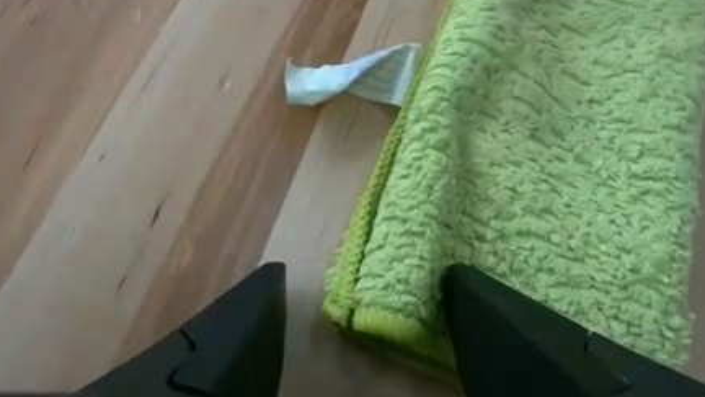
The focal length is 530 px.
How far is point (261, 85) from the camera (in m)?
0.13
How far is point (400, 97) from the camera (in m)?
0.13
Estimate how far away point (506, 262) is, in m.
0.11
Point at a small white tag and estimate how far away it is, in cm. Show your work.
Location: (351, 75)
Opposite edges: (284, 75), (413, 75)
Apparent size = 413 − 284 = 129 px
Actual size ≈ 3.2 cm
Depth = focal length × actual size / apparent size = 530 × 3.2 / 129 = 13.1 cm
